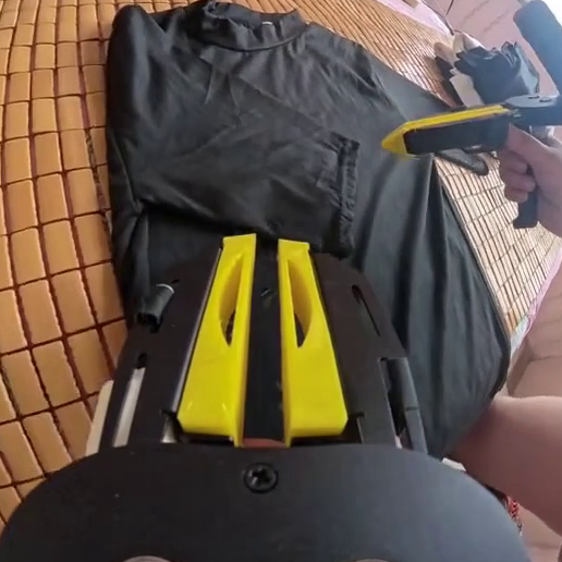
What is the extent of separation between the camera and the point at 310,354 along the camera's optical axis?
0.079m

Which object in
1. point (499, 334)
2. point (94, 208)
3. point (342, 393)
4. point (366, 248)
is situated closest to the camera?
point (342, 393)

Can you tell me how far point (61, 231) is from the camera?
18.1 cm

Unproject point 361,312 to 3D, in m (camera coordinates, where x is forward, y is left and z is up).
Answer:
(0.091, -0.024, -0.010)

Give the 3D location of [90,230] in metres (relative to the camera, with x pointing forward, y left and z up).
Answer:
(0.192, 0.136, 0.033)

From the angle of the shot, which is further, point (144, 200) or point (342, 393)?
point (144, 200)

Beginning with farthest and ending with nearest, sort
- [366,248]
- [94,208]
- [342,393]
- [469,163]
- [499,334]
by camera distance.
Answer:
[469,163]
[499,334]
[366,248]
[94,208]
[342,393]

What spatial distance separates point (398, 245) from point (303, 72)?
25.2 cm

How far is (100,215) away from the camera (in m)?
0.198

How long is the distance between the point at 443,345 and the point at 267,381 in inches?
8.75

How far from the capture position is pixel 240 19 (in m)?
0.309

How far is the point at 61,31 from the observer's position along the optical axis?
0.648ft

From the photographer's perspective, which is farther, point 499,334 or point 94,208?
point 499,334

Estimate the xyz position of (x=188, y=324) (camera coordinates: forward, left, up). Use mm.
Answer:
(84, 26, -12)

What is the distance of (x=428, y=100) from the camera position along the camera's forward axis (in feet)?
1.640

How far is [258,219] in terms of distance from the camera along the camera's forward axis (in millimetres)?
245

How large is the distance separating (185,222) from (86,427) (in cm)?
16.0

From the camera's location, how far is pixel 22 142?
0.172m

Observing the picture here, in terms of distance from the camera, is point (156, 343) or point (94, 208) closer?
point (156, 343)

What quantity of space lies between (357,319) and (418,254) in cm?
28.8

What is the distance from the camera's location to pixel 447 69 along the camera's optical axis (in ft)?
1.872

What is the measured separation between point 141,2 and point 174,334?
0.419 metres

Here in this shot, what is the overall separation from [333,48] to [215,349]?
0.479 m
